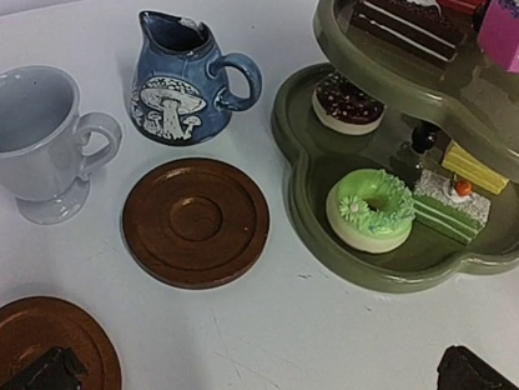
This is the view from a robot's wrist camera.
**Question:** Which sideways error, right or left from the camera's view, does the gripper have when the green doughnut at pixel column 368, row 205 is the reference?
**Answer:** Left

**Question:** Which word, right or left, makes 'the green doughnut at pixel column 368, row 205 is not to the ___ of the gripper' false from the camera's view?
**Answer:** Right

